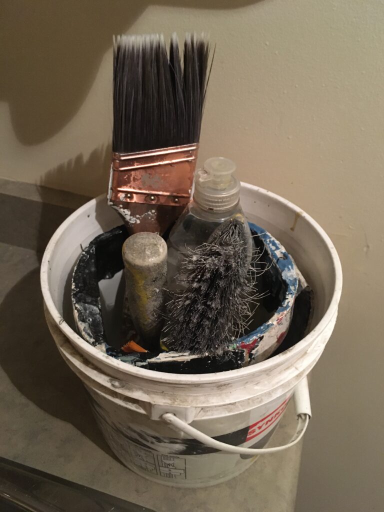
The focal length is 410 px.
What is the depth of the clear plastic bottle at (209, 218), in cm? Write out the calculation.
Opposite edges: (227, 159), (170, 291)
True span parallel to the image plane ~ 13.9 cm
Apparent span = sqrt((227 - 170)**2 + (291 - 159)**2) = 144 px
Distance = focal length * true span / apparent span = 410 * 13.9 / 144 = 39.6 cm
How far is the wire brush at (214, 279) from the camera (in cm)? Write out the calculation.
Opposite edges: (231, 219), (213, 356)
True span parallel to the image plane ~ 11.6 cm
Apparent span = sqrt((231 - 213)**2 + (356 - 219)**2) = 138 px
Distance = focal length * true span / apparent span = 410 * 11.6 / 138 = 34.5 cm
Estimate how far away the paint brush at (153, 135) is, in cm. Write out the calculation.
Opposite edges: (159, 36), (153, 232)
True span parallel to the image plane ~ 18.6 cm
Apparent span = sqrt((159 - 153)**2 + (232 - 36)**2) = 196 px
Distance = focal length * true span / apparent span = 410 * 18.6 / 196 = 38.9 cm
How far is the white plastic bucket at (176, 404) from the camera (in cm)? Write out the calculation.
Opposite edges: (242, 183), (242, 471)
True span parallel to the image plane ~ 27.4 cm
Apparent span = 471 - 183 = 288 px
Distance = focal length * true span / apparent span = 410 * 27.4 / 288 = 39.0 cm
